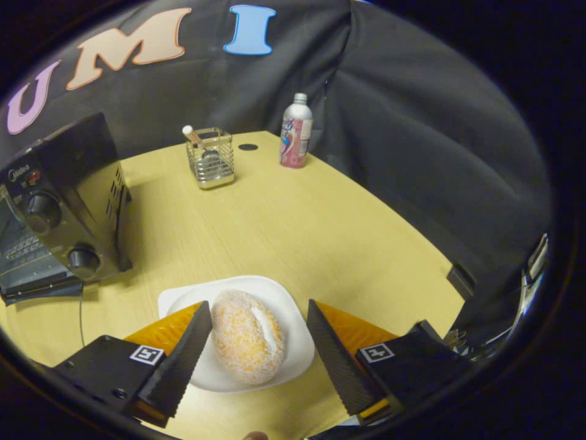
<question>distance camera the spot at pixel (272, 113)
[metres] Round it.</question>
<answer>Around 0.64 m.</answer>
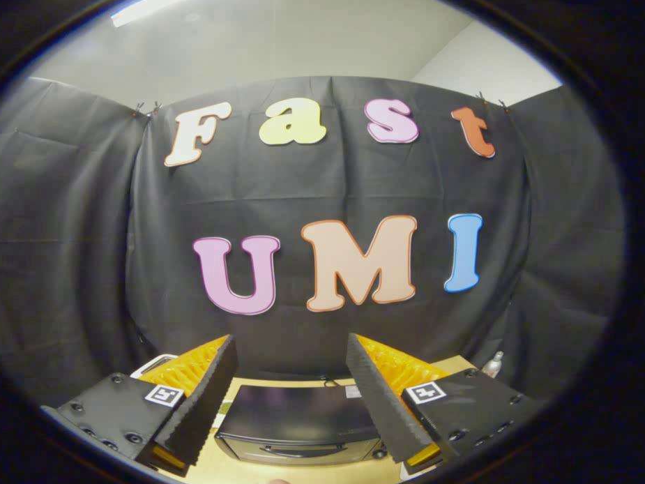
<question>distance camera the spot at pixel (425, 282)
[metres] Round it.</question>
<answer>Around 0.70 m.</answer>
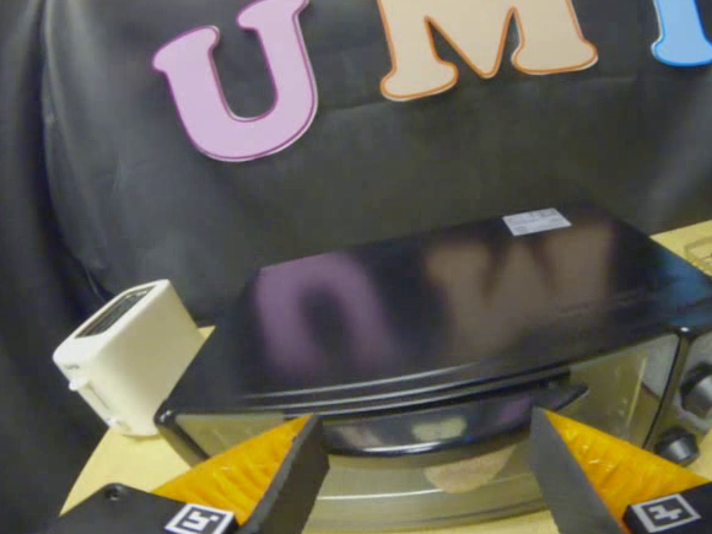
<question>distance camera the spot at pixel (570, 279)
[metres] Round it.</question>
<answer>Around 0.21 m.</answer>
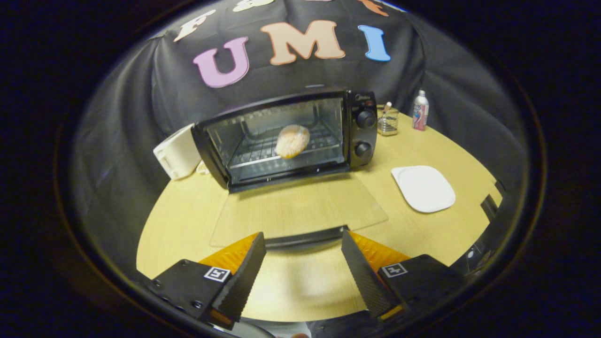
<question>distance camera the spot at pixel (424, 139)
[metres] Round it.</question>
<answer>Around 0.43 m.</answer>
